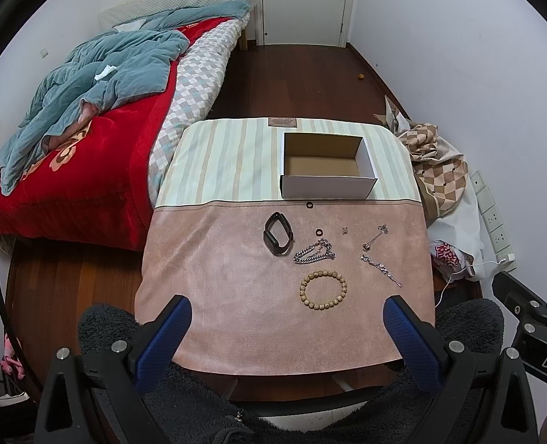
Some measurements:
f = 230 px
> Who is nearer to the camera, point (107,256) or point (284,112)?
point (107,256)
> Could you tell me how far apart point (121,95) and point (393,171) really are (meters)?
0.885
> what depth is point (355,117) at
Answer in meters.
1.289
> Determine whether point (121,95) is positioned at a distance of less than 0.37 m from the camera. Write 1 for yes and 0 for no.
0
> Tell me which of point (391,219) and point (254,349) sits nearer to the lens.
point (254,349)
